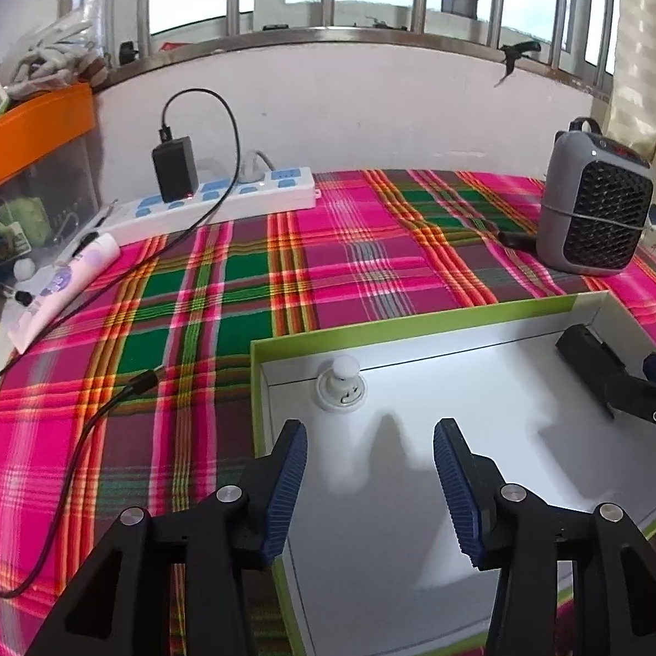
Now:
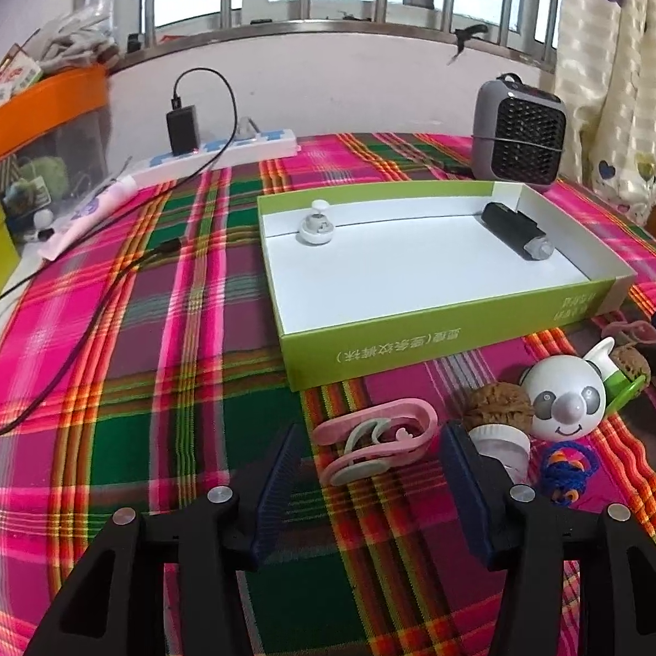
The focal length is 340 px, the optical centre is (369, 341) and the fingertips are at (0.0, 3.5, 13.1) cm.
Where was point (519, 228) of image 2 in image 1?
[596, 360]
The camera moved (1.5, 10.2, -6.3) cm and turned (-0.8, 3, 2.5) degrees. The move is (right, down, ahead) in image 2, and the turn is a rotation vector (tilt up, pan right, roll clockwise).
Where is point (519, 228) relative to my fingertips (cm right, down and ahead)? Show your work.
Same point in image 1: (596, 360)
Lens distortion: too large to triangulate
Depth by eye ≈ 24.1 cm
Right of the camera ≈ 11.9 cm
Down from the camera ≈ -9.0 cm
From the fingertips = (right, down, depth) − fingertips = (11.9, -9.0, 24.1) − (0.0, 3.5, 13.1) = (11.9, -12.5, 11.0) cm
Would closing now pinch that exact spot? no
